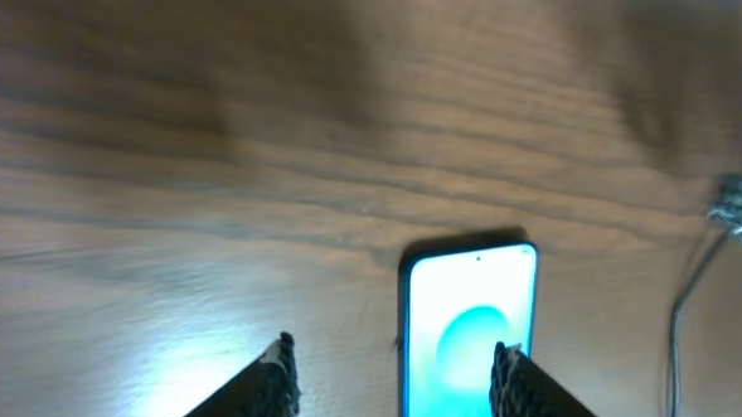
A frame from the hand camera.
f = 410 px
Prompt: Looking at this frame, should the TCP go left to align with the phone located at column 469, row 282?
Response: nope

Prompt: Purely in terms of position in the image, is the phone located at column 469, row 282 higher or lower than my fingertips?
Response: The phone located at column 469, row 282 is higher in the image.

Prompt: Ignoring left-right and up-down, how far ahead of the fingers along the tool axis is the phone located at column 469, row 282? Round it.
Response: About 4 inches along the axis.

